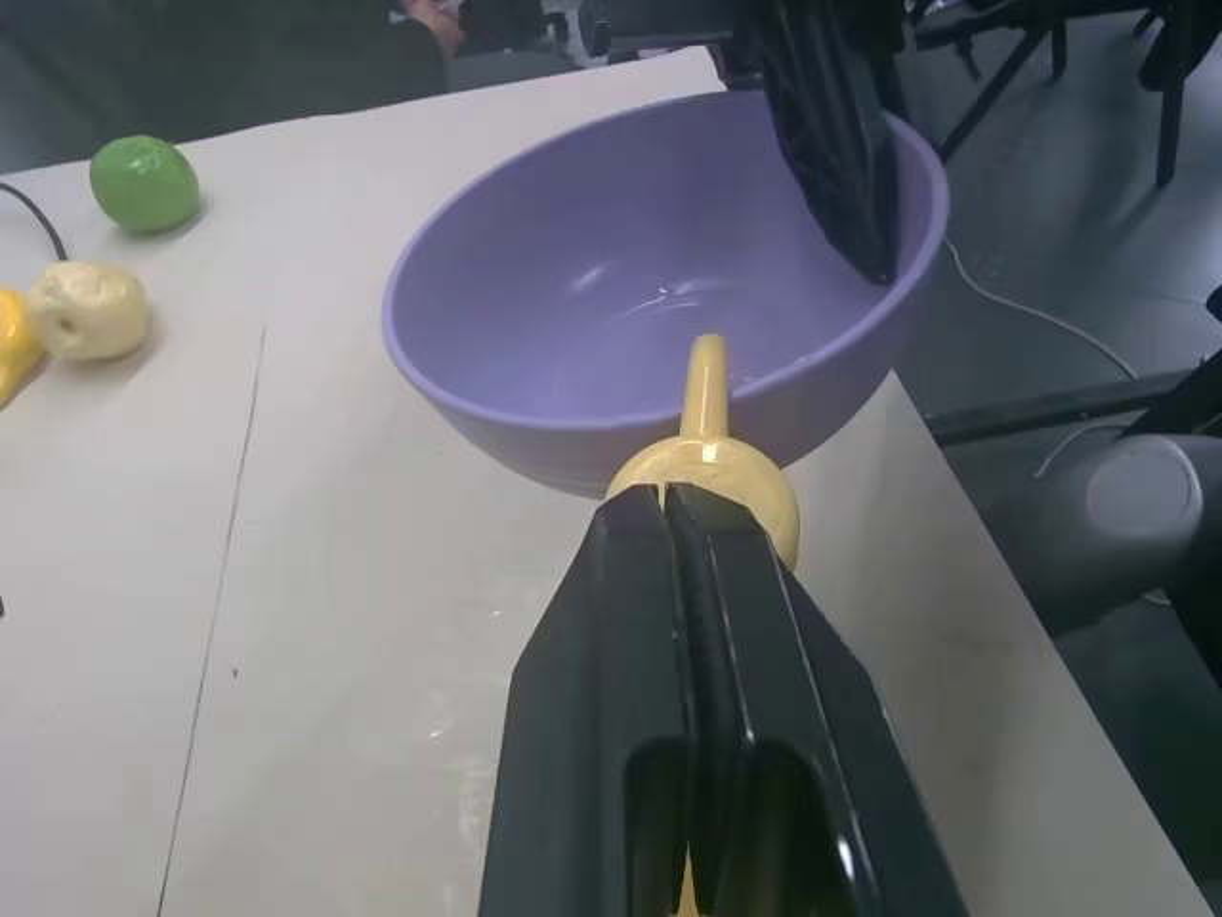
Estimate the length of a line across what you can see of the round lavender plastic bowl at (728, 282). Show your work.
Real size ≈ 13.3 cm
Endpoints: (385, 339), (935, 248)
Apparent size = √((935 − 385)² + (339 − 248)²) = 557 px
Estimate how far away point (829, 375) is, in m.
0.150
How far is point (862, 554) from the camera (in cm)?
33.4
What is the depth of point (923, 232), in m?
0.168
